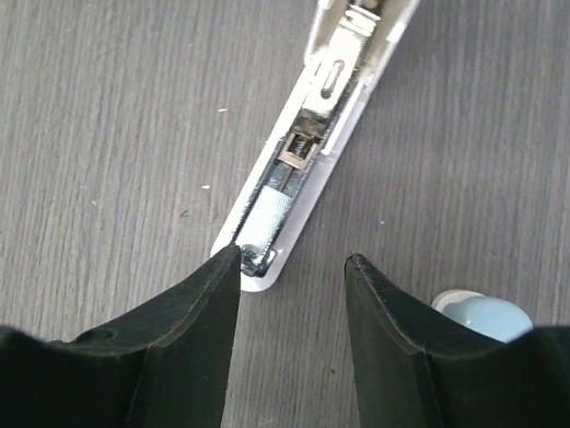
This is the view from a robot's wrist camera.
Q1. Checking: how far is the spot at 186,163 from my camera right now? I need it in cm. Format: JSON
A1. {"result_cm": 18.9}

Q2. Checking: how far is the spot at 34,115 from my camera right now? I need it in cm. Format: JSON
A2. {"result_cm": 19.1}

Q3. Checking: how far is the spot at 104,32 from my camera right now? I need it in cm. Format: JSON
A3. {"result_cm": 19.1}

